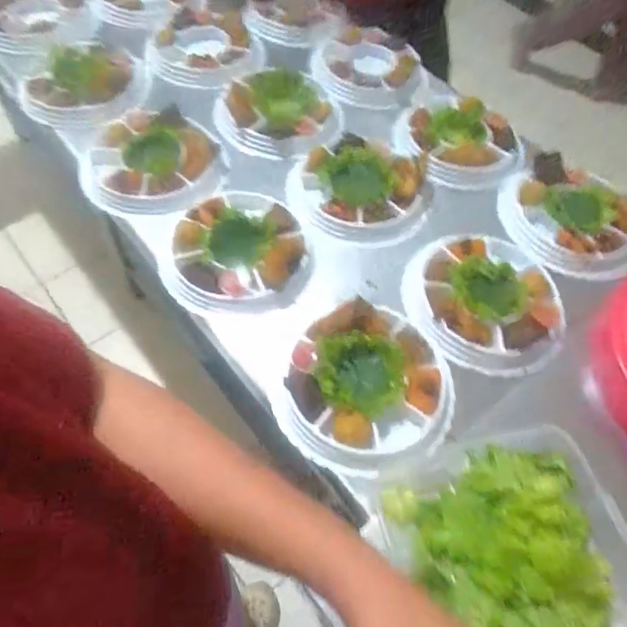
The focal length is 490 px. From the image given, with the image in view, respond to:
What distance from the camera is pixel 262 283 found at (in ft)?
2.215

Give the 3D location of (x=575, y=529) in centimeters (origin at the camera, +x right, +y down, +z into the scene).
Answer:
(22.8, 18.9, 42.8)

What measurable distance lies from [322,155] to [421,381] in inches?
16.66

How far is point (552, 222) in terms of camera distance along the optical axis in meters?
0.765

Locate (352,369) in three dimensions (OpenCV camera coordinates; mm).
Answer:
(50, 71, 624)

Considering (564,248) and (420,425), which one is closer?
(420,425)

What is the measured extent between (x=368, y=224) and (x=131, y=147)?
40.4 cm

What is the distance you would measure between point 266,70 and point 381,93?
0.219m

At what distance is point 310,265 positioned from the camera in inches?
26.65

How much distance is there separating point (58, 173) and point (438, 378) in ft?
5.824

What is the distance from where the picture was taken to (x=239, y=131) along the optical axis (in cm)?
84.5

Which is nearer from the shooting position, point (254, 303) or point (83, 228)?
point (254, 303)

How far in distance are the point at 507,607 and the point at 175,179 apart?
0.683 m

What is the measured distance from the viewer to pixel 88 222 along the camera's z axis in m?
1.922

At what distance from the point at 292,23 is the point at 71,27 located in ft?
1.502

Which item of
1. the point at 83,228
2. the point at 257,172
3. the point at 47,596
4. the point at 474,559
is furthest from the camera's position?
the point at 83,228

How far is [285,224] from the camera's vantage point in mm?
731

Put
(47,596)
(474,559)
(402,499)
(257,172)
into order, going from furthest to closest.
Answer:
(257,172) → (402,499) → (474,559) → (47,596)

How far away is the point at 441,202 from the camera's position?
0.813m

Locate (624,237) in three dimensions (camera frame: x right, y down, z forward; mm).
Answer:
(473, -116, 747)

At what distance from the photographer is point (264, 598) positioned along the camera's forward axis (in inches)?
44.47

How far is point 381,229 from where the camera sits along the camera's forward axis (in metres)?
0.747

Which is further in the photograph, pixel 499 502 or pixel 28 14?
pixel 28 14
